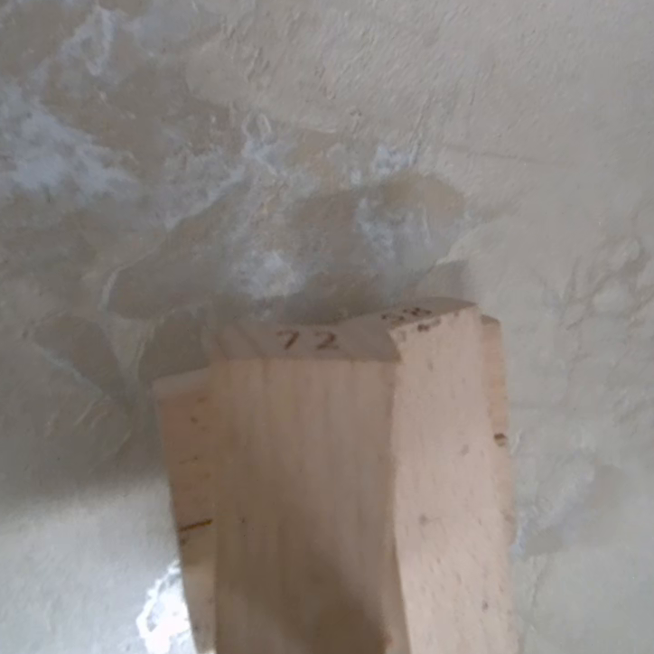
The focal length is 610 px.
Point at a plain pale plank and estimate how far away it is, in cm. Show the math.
Pixel: (301, 383)
Edge pixels: (215, 584), (387, 585)
Size in the image = √((387 − 215)² + (585 − 584)²) = 172 px
True size ≈ 2.3 cm
Depth = focal length × true size / size in the image = 610 × 2.3 / 172 = 8.2 cm
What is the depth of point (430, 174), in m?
0.141
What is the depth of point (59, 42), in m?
0.115
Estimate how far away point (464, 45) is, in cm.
14.1
